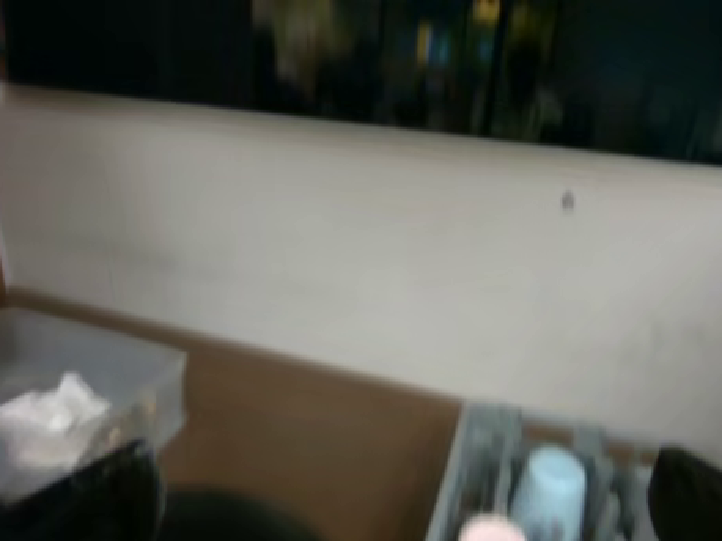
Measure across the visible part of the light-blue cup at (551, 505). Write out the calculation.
Physical size: about 6.9 cm
Opposite edges: (512, 500), (583, 509)
Size in pixels = sqrt((583 - 512)^2 + (509 - 500)^2) = 72 px
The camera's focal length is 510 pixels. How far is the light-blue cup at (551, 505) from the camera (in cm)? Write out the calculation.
Depth = focal length * physical size / size in pixels = 510 * 6.9 / 72 = 48.9 cm
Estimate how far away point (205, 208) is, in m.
0.85
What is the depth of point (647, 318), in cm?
69.7
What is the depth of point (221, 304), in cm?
90.1
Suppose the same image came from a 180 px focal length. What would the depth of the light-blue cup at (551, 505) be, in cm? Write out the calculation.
Depth = focal length * physical size / size in pixels = 180 * 6.9 / 72 = 17.2 cm
